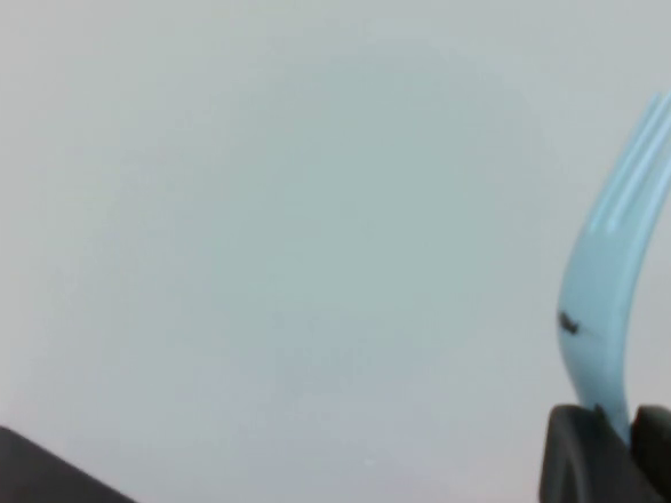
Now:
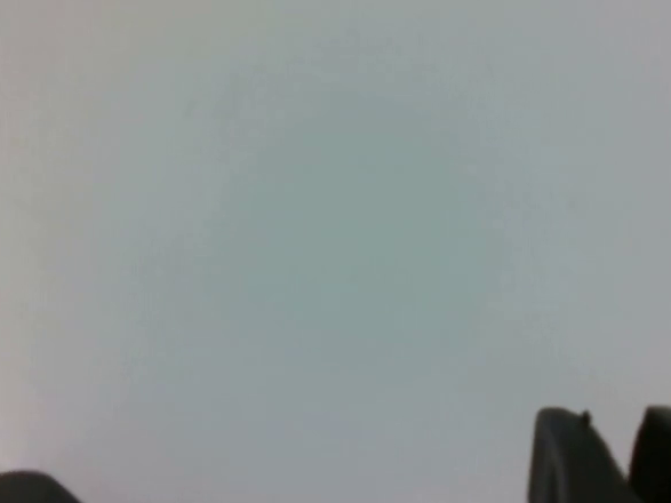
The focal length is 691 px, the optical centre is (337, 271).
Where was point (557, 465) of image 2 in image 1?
on the gripper
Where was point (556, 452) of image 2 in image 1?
on the gripper
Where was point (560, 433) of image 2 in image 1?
on the gripper
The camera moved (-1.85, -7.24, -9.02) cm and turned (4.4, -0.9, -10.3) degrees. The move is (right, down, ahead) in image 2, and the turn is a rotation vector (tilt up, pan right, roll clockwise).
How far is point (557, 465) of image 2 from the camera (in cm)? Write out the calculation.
Same point in image 1: it moves with the camera, so can't triangulate
Depth ≈ 9.7 cm
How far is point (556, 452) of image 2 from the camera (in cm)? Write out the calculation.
Same point in image 1: it moves with the camera, so can't triangulate
Depth ≈ 9.9 cm
